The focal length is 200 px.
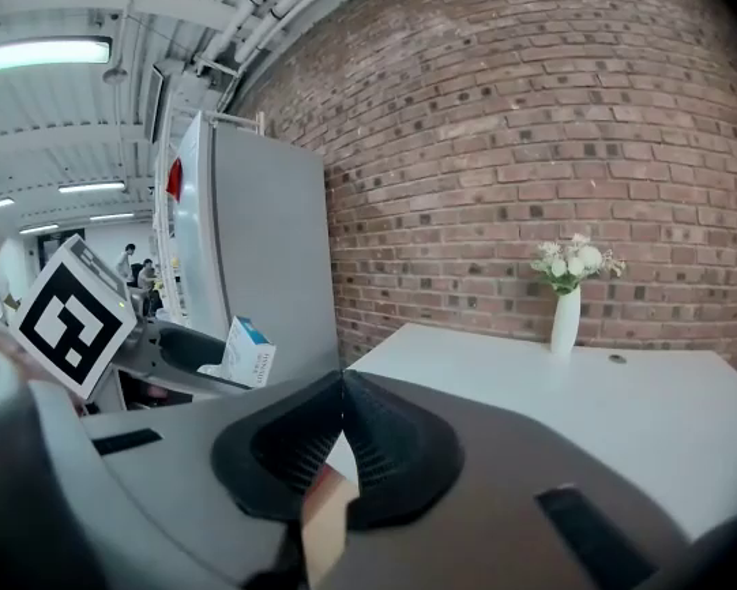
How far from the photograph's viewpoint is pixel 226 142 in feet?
1.462

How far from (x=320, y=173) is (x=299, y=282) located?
50.1 centimetres

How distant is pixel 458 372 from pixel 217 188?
841 mm

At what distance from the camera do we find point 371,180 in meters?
0.777

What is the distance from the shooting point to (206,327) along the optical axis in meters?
0.579

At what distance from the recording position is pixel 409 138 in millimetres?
642

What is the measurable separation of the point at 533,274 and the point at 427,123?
0.625m

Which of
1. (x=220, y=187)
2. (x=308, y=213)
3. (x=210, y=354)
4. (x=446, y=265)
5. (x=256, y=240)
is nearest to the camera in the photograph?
(x=210, y=354)

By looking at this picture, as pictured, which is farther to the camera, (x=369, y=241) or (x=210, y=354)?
(x=369, y=241)

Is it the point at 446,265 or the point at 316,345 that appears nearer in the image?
the point at 446,265

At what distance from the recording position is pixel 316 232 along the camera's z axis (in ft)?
2.751

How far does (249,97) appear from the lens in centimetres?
111.6

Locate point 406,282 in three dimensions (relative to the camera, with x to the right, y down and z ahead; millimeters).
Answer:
(151, -47, 811)

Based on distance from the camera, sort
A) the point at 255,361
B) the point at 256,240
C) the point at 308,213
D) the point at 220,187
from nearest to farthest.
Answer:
the point at 255,361 → the point at 220,187 → the point at 256,240 → the point at 308,213

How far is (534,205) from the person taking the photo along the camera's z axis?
502 mm

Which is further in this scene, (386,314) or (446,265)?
(386,314)

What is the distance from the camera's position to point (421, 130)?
2.001 feet

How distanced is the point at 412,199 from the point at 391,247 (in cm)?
20.0

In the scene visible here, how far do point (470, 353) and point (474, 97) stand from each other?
0.828 m

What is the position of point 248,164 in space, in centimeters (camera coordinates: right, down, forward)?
(-38.5, -42.2, 52.6)

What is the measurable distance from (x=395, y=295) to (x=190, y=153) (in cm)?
89.5

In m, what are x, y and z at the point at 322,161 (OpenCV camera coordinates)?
(-0.203, -0.606, 0.809)

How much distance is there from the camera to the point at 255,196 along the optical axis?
0.571 meters
